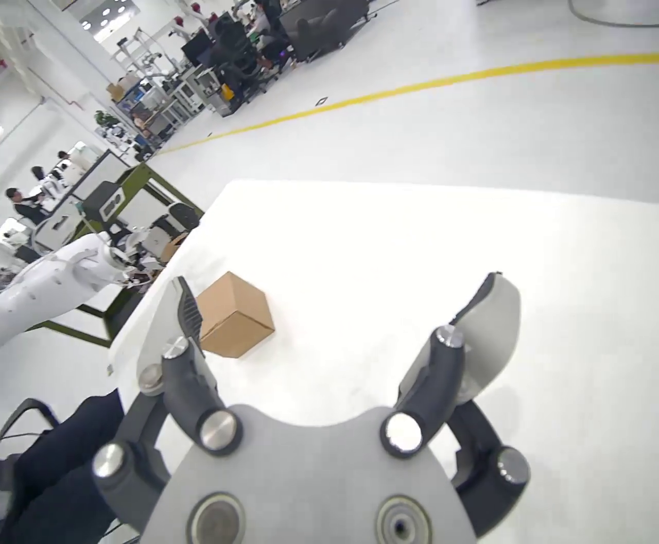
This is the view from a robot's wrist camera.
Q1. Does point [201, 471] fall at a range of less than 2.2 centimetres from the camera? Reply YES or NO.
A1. NO.

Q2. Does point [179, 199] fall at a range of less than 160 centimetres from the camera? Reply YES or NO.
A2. YES.

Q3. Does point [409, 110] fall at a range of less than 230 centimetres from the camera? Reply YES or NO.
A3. YES.

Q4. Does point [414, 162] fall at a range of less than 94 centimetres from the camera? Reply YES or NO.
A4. NO.

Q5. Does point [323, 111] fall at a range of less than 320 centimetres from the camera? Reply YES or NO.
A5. YES.

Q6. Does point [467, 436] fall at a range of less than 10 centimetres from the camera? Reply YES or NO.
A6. YES.

